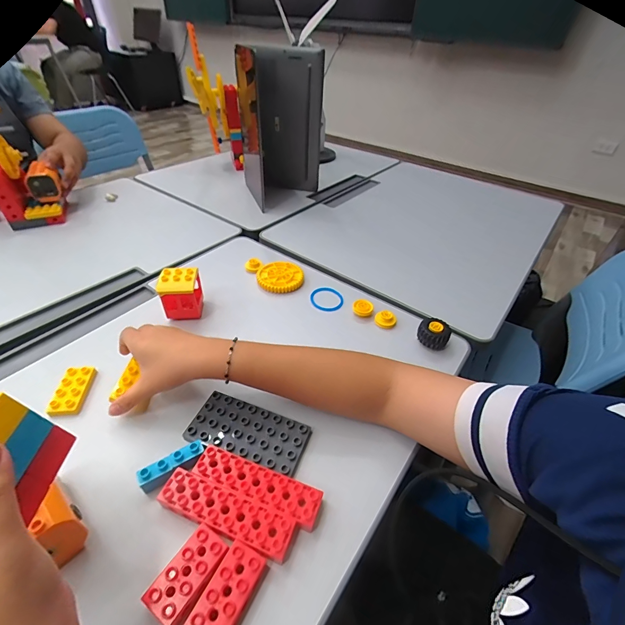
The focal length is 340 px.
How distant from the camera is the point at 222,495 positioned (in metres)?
0.316

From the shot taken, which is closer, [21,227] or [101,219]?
[21,227]

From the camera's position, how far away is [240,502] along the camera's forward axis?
31.2cm

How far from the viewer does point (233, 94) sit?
0.892 m

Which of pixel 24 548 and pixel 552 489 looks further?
pixel 552 489

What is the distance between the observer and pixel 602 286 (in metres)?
0.671

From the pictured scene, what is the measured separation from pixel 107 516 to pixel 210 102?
98.0 centimetres

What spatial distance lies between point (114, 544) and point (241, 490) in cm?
11.6

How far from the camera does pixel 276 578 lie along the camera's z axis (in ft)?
0.938

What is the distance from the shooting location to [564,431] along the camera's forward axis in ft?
0.724

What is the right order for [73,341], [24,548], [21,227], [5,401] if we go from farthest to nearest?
[21,227]
[73,341]
[5,401]
[24,548]

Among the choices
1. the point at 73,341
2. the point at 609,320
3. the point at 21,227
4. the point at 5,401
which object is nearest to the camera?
the point at 5,401

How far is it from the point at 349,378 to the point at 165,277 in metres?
0.302

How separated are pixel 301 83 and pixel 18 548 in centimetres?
85.5

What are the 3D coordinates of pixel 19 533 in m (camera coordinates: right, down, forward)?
(-0.152, 0.114, 0.175)

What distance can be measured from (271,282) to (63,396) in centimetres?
32.1

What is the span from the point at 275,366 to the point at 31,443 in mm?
208

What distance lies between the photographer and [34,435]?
0.691ft

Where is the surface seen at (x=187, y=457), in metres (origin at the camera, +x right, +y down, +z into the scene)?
(-0.127, 0.146, 0.342)

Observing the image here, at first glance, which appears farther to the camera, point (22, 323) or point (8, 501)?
point (22, 323)

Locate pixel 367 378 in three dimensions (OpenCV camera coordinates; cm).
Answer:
(5.9, 7.0, 36.3)

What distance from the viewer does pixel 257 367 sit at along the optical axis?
0.362m

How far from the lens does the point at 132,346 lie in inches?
14.76
